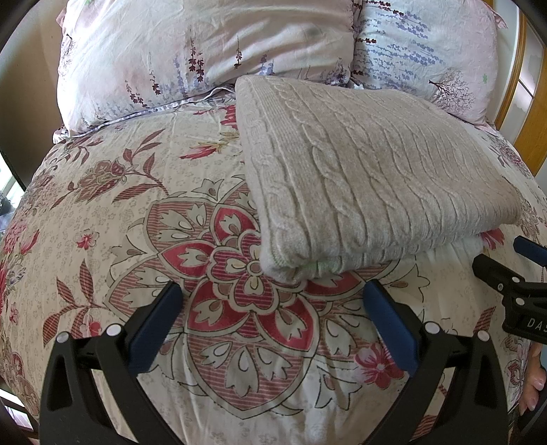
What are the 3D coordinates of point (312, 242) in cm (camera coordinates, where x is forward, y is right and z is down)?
(8.9, 1.6, 0.8)

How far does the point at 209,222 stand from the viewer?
5.52 inches

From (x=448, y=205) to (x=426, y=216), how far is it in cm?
2.6

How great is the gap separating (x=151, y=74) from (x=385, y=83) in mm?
364

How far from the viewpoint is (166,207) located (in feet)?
0.489

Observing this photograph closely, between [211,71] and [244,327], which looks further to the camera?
[211,71]

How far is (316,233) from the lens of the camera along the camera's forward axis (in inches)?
3.51

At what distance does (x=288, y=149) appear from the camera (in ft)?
0.352

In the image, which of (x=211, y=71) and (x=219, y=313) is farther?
(x=211, y=71)

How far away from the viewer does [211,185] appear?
161mm

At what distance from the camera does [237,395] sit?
0.079 m

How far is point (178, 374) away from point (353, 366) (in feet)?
0.293

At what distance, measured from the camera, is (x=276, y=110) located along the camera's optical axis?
128 mm

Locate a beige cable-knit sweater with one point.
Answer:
[367,177]

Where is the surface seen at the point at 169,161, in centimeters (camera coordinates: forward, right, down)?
(18.4, -9.9, -5.8)

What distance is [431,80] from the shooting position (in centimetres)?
25.3

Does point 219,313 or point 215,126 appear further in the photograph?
point 215,126

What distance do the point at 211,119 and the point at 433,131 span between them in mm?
234
